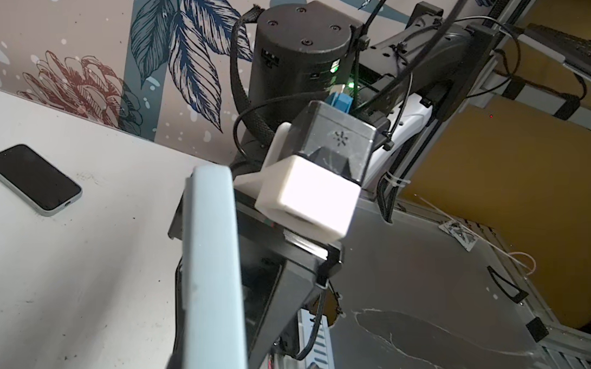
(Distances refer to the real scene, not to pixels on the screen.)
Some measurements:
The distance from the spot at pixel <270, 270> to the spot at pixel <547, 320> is 73 centimeters.
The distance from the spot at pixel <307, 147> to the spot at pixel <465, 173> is 83 centimeters.
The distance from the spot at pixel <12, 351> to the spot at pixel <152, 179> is 33 centimeters.
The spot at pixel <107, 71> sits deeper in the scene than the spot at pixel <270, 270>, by 45 centimeters.
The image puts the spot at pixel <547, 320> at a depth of 78 centimeters.
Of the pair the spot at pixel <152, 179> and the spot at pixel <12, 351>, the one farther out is the spot at pixel <152, 179>.
